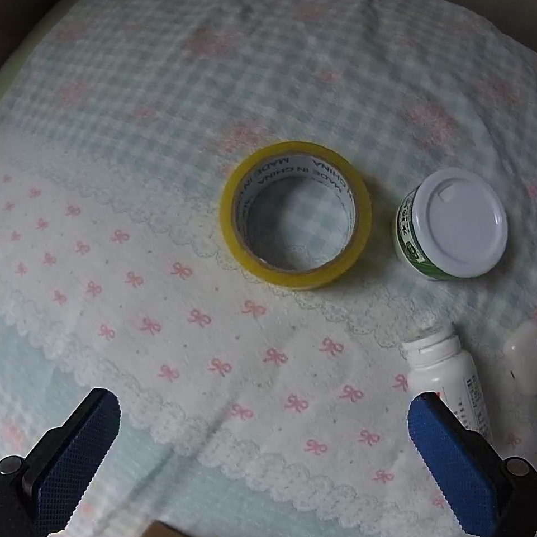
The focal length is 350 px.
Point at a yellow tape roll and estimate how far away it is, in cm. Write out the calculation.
Position in the image: (279, 161)
Opposite edges: (223, 190), (367, 238)
Size in the image = √((367 - 223)² + (238 - 190)²) = 152 px
Physical size ≈ 9.4 cm
Distance from the camera = focal length × physical size / size in the image = 350 × 9.4 / 152 = 21.6 cm
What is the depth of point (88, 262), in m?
0.258
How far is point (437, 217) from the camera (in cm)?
18.1
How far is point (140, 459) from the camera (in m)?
0.243
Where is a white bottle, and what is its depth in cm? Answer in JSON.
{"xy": [443, 368], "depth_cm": 19.0}
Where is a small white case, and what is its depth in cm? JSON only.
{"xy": [531, 353], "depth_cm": 19.9}
